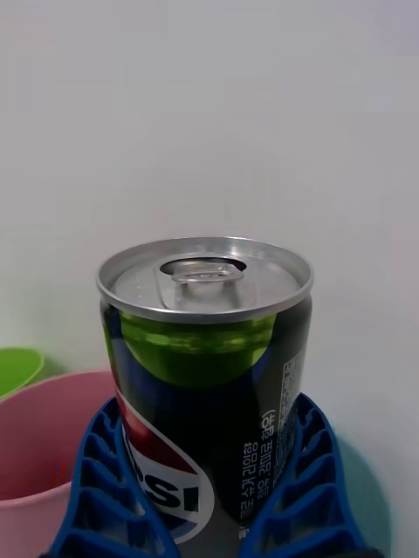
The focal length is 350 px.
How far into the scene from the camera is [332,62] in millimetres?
199

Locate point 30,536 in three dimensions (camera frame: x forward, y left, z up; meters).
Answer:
(0.222, 0.115, -0.167)

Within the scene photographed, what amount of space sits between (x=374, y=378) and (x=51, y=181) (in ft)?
1.109

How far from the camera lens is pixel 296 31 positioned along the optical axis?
20.4cm

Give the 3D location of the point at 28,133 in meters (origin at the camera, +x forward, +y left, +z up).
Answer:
(0.341, 0.179, 0.149)

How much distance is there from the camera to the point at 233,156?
0.244 meters

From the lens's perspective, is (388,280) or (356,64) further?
(388,280)

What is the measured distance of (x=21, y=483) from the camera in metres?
0.328

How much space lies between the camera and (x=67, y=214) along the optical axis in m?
0.346

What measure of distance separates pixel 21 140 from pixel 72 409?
0.284 metres

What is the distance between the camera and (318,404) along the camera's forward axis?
26.8 centimetres

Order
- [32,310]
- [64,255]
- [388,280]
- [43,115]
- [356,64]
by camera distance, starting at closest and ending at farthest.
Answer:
[356,64] → [388,280] → [43,115] → [64,255] → [32,310]

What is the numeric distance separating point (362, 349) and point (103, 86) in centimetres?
28.9

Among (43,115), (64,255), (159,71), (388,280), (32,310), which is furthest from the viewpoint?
(32,310)

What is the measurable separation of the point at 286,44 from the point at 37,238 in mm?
309

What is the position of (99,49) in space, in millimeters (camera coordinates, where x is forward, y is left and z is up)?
(273, 85, 187)

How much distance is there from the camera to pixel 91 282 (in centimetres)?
35.8

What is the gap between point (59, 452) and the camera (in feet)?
1.177

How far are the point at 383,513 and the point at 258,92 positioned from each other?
12.91 inches

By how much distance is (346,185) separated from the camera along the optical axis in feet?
0.703

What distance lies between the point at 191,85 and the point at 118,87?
6.9 cm

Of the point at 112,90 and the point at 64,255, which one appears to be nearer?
the point at 112,90
